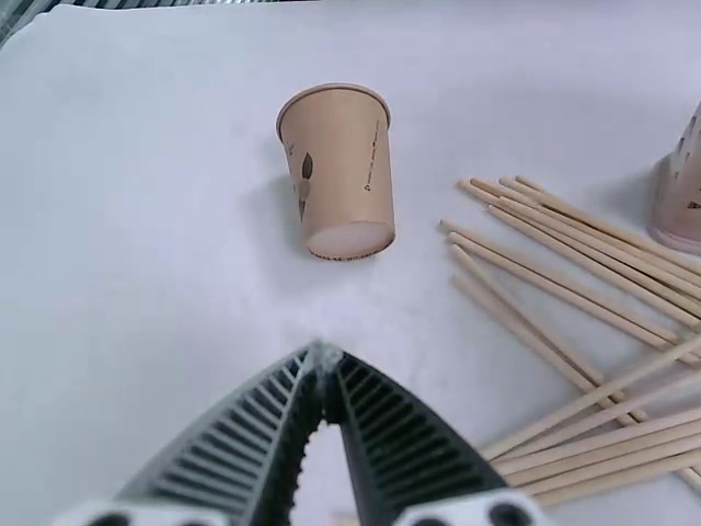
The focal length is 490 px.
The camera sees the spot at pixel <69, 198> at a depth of 15 inches.
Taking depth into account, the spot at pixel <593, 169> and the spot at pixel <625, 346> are 5 inches apart.
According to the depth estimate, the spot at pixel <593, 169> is 12 inches from the camera.
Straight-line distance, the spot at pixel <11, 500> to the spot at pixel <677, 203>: 15 inches.
